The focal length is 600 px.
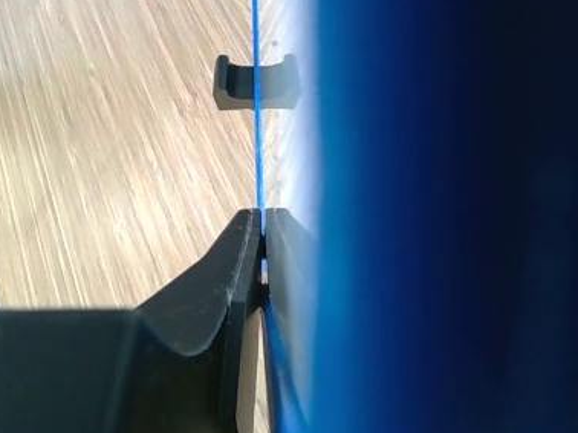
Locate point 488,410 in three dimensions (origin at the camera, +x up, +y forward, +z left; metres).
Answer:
(-0.043, 0.137, -0.044)

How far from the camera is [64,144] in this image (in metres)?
0.388

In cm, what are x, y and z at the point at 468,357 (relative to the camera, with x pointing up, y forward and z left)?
(-3.2, 14.0, -4.1)

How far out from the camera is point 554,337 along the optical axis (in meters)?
0.140

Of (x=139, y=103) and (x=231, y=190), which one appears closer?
(x=231, y=190)

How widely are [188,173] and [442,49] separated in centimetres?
16.1

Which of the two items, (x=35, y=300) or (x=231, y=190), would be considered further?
(x=35, y=300)

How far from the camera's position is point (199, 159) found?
0.917ft

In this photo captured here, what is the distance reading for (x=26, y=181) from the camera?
0.434 metres

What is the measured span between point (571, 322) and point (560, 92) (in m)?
0.054

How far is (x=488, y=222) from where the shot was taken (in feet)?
0.475

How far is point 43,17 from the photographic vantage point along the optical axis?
421 mm

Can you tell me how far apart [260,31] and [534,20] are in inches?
4.85

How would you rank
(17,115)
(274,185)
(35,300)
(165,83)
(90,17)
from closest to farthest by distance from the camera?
(274,185) < (165,83) < (90,17) < (35,300) < (17,115)

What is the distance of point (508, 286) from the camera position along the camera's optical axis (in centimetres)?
14.2

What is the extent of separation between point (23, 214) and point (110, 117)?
0.141 meters

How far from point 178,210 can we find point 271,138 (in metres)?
0.086

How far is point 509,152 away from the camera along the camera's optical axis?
14.5 centimetres

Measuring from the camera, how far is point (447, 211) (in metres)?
0.148

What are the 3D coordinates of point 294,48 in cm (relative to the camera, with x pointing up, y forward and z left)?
(6.0, 20.8, -0.2)

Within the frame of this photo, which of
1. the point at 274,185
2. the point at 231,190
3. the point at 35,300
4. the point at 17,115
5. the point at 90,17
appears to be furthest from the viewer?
the point at 17,115

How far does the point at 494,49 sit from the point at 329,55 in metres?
0.054

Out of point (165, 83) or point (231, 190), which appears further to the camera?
point (165, 83)
